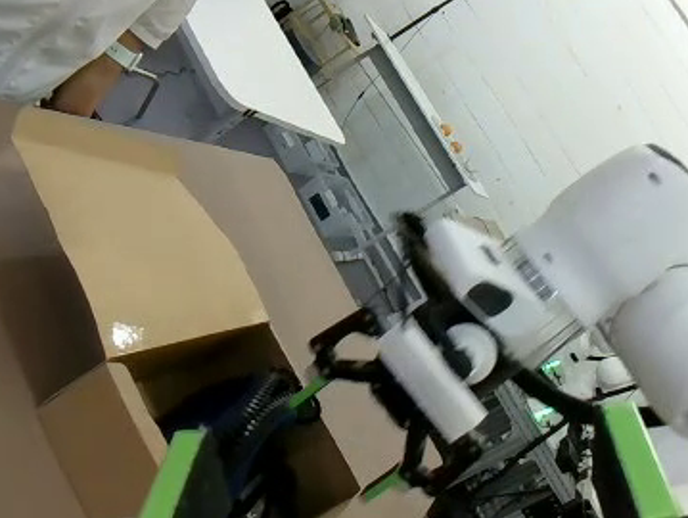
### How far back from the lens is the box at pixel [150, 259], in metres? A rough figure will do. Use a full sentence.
The depth of the box at pixel [150, 259] is 0.5 m.

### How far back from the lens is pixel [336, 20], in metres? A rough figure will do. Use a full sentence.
The depth of pixel [336, 20] is 3.9 m.

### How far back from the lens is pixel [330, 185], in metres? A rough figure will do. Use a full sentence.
The depth of pixel [330, 185] is 4.1 m.

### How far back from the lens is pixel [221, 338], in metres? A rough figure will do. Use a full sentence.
The depth of pixel [221, 338] is 0.6 m.

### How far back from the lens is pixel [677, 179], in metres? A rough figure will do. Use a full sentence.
The depth of pixel [677, 179] is 0.4 m.

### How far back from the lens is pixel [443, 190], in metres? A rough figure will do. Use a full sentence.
The depth of pixel [443, 190] is 4.1 m.

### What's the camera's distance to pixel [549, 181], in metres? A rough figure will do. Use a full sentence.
In this image, the depth of pixel [549, 181] is roughly 4.1 m.

